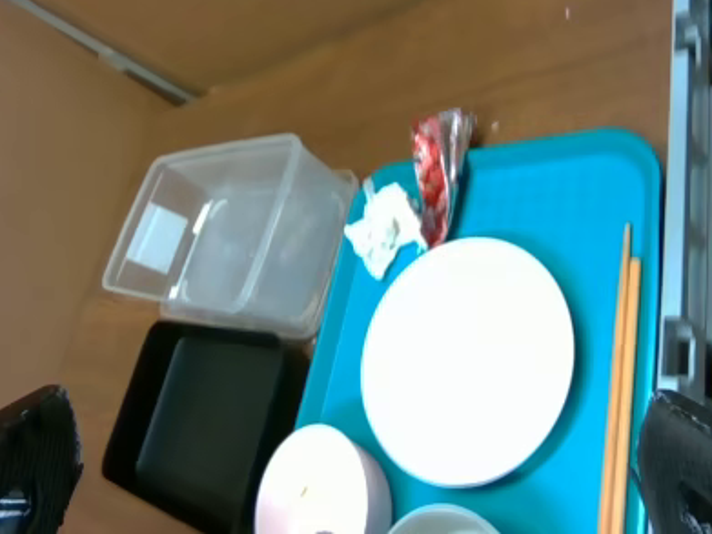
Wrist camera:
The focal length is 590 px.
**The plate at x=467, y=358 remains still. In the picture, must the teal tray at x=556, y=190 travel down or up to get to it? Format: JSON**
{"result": "down"}

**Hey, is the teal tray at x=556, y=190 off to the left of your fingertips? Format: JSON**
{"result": false}

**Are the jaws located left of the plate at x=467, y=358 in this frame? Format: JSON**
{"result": true}

